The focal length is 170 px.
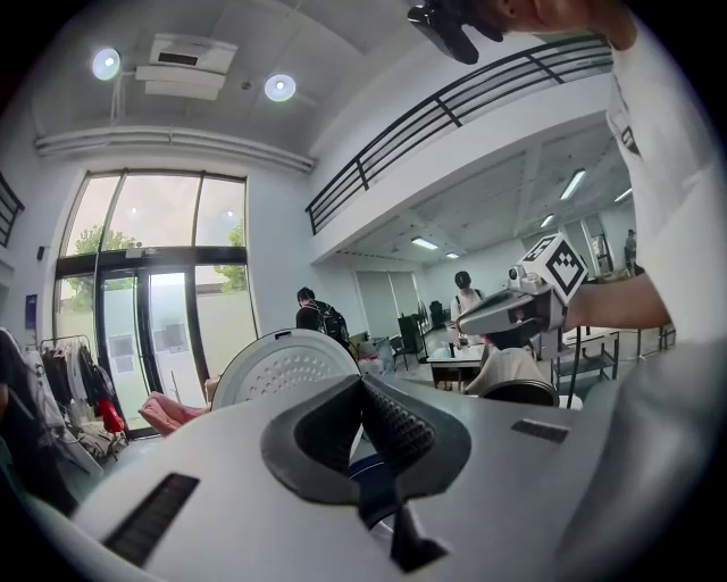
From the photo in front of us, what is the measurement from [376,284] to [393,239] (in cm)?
135.7

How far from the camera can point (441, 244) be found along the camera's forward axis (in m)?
4.407

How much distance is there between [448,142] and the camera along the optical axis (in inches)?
54.13

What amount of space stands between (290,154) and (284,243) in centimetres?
198.9

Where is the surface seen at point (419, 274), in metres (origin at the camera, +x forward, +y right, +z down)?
(6.216, 2.335, -0.616)

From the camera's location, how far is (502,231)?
3886 mm

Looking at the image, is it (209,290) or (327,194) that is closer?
(209,290)

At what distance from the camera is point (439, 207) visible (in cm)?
254.1

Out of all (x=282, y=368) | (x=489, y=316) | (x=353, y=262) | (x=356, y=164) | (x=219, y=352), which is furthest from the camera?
(x=353, y=262)

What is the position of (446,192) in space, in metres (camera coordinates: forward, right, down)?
(2.152, 1.313, -1.448)

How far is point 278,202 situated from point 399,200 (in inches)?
98.49

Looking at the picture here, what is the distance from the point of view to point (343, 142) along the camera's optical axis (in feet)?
8.696

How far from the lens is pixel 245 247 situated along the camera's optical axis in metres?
2.632

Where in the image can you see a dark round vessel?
(525,392)

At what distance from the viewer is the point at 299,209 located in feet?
11.001

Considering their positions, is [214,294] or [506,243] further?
[506,243]

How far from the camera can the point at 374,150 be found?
2.221 m

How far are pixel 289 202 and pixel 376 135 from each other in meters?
2.131
